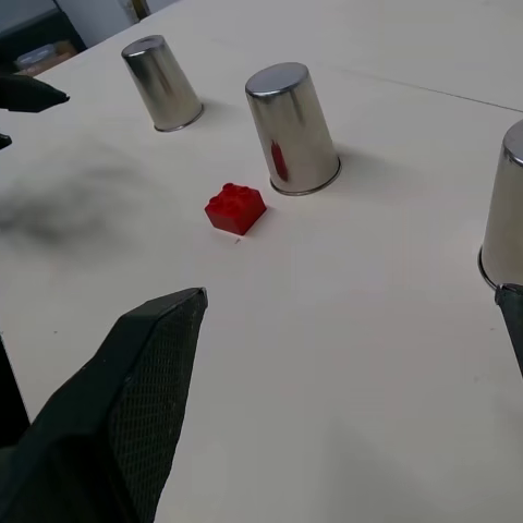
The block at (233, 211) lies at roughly 29.7 cm from the camera.
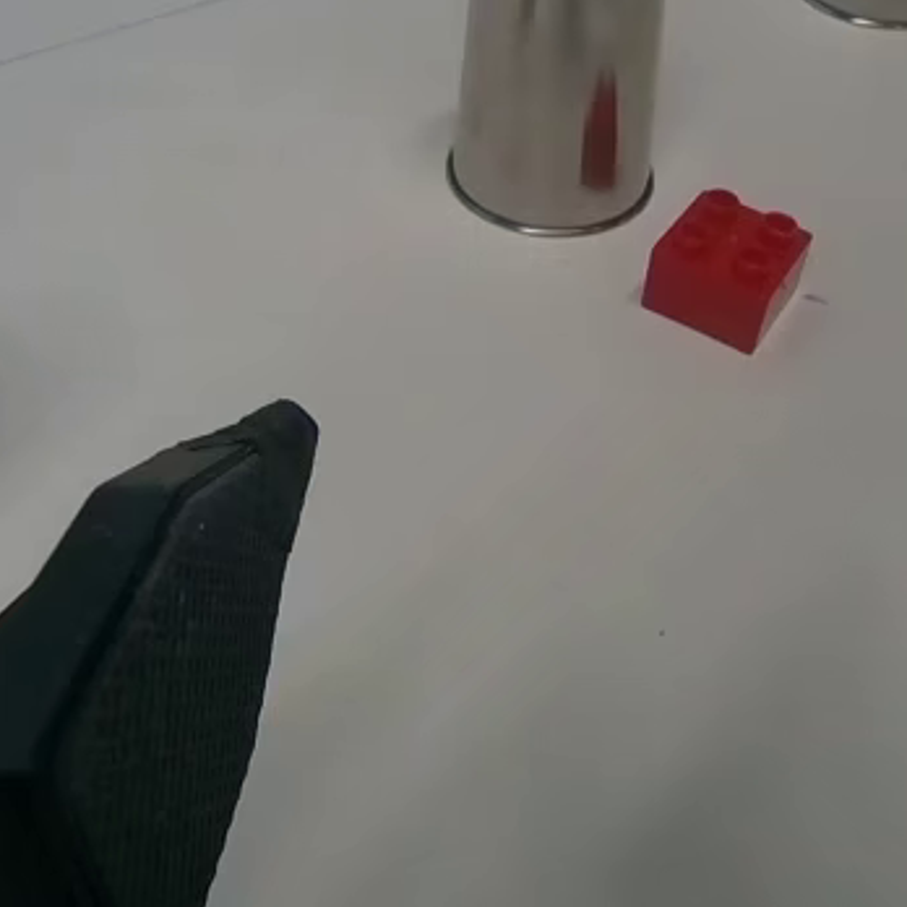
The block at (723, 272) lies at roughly 24.4 cm from the camera.
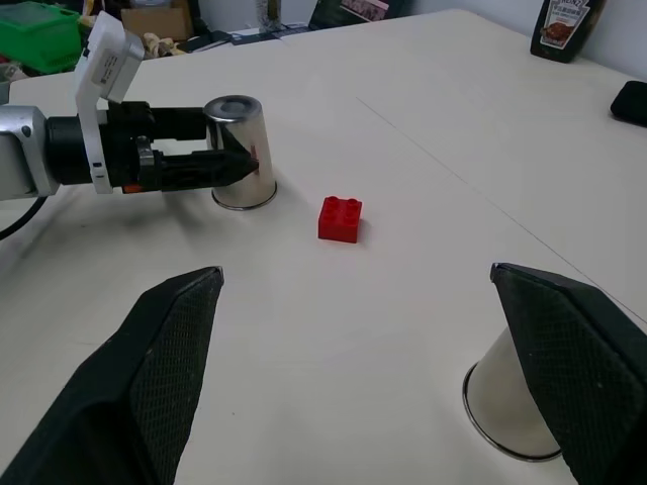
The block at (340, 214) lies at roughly 32.0 cm from the camera.
